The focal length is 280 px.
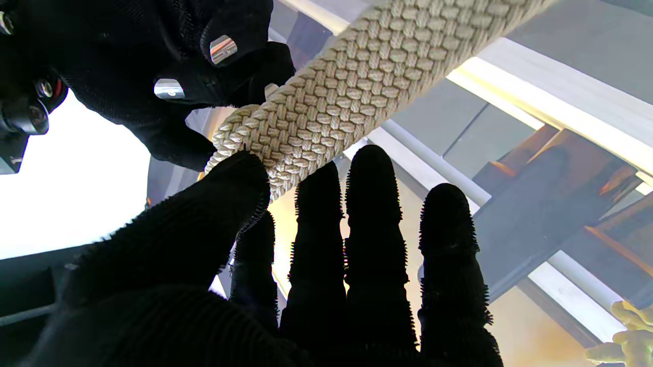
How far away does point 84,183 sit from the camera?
111.2 centimetres

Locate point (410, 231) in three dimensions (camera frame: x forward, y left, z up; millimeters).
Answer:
(411, -134, -57)

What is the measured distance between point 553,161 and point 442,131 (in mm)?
130

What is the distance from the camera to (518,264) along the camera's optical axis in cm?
32.3

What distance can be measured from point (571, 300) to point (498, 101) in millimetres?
238

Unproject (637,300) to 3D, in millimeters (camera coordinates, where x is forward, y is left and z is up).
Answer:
(261, -306, -103)

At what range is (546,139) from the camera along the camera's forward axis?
1.024 ft

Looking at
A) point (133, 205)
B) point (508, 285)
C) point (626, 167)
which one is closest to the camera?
point (626, 167)

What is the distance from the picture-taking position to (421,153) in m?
0.404

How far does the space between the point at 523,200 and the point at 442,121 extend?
14.2 cm

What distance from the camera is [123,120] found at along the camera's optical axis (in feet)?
0.536

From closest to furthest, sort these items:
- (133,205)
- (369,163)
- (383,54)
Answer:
(383,54) → (369,163) → (133,205)

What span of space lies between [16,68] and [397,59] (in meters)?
0.182

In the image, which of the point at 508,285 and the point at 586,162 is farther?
the point at 508,285

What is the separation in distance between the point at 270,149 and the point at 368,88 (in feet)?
0.139

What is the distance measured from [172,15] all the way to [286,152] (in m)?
0.107

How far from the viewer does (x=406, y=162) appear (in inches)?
16.42

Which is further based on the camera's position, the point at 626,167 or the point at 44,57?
the point at 626,167

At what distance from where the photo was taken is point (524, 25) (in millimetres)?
332

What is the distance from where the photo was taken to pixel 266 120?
3.99 inches

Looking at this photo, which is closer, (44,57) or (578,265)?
(44,57)

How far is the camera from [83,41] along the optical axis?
137mm

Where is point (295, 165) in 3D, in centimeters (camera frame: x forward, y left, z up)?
(11.6, 1.0, 1.1)
